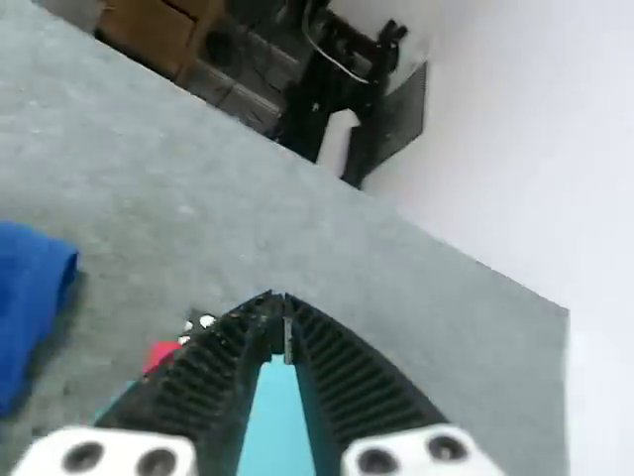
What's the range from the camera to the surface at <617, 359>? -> approximately 458 millimeters
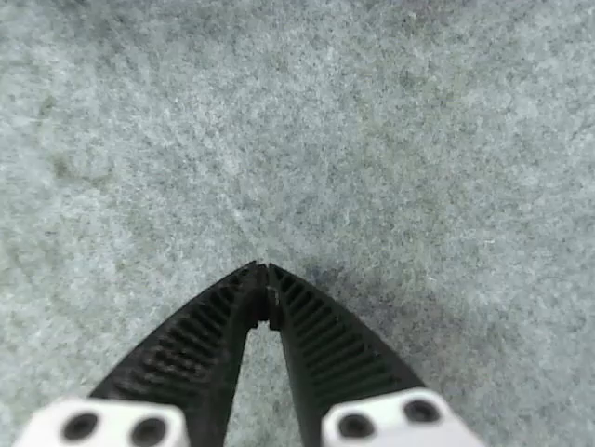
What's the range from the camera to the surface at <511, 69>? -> approximately 137 millimeters
